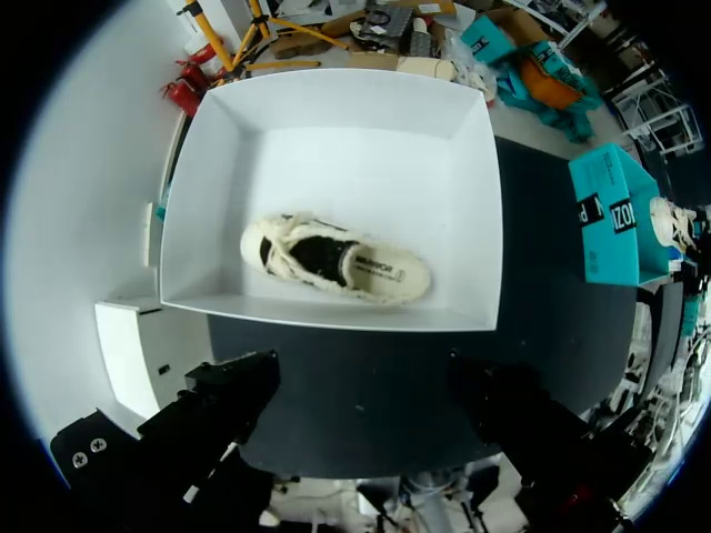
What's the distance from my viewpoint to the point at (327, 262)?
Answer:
roughly 28.4 cm
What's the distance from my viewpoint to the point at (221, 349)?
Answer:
roughly 34.2 cm
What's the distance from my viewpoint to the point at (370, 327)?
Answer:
roughly 20.7 cm
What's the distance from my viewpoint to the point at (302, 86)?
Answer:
roughly 23.1 cm
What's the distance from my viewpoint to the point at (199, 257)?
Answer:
roughly 27.9 cm
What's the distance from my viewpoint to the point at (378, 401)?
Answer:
roughly 34.7 cm
